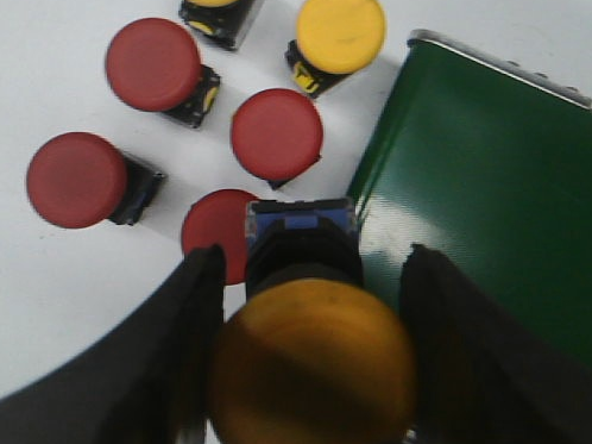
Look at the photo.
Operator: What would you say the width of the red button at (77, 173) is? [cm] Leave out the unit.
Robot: 3.8
